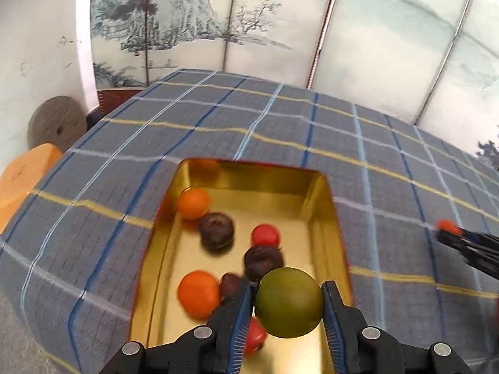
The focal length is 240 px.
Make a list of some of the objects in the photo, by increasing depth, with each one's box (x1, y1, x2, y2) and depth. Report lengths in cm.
- red fruit: [244, 317, 267, 356], 17.9 cm
- orange fruit: [177, 270, 220, 320], 18.6 cm
- red fruit: [251, 224, 280, 247], 24.1 cm
- orange fruit: [177, 188, 210, 220], 24.8 cm

